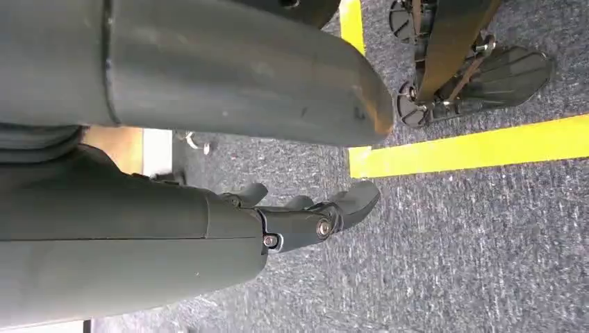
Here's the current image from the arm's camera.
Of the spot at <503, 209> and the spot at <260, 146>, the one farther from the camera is the spot at <260, 146>.
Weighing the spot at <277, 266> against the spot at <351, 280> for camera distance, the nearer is the spot at <351, 280>.
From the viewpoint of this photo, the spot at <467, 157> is 54.1 cm away.
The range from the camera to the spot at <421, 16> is 28.7 cm.
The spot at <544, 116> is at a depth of 46.6 cm.
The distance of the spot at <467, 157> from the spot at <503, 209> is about 10.5 cm.
